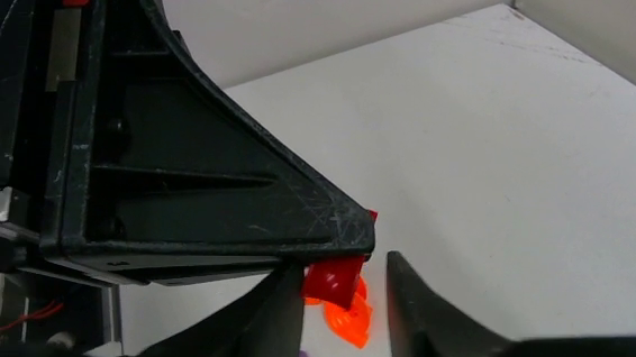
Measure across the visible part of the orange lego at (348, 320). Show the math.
Actual span ≈ 4.1 cm
Edge pixels: (333, 331), (370, 306)
Apparent span = √((370 - 333)² + (331 - 306)²) = 45 px
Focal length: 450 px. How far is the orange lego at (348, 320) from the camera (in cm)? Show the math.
Distance = focal length × actual span / apparent span = 450 × 4.1 / 45 = 41.0 cm
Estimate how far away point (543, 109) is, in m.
0.585
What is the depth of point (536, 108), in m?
0.588
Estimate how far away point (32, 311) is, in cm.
45.0
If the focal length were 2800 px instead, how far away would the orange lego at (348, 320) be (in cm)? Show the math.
Distance = focal length × actual span / apparent span = 2800 × 4.1 / 45 = 255.1 cm
